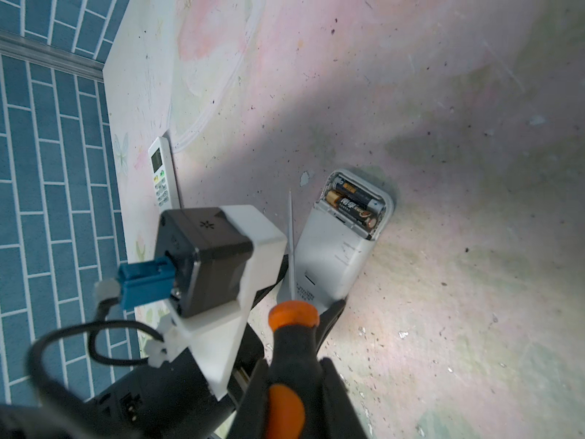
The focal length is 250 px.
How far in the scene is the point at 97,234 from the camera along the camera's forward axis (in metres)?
0.61

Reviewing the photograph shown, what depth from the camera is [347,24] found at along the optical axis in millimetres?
189

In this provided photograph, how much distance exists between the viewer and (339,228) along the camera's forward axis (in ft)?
0.60

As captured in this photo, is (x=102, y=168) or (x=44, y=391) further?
(x=102, y=168)

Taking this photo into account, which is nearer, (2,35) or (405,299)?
(405,299)

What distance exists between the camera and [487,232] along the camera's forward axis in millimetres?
139

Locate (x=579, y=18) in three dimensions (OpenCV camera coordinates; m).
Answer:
(0.128, -0.084, 0.115)

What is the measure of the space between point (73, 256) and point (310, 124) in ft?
2.13

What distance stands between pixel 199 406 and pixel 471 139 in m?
0.20

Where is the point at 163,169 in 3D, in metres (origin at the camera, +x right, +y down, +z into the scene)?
(-0.197, -0.070, 0.382)

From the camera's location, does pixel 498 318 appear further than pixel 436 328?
No

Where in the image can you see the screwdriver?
(290,319)

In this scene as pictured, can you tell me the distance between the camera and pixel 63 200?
57.1 cm

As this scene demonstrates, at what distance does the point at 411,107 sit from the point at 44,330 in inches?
29.62

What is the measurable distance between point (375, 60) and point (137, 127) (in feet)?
1.58

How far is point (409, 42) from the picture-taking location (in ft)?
0.53

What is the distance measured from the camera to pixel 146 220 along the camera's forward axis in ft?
1.61

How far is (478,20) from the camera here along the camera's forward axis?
138 millimetres
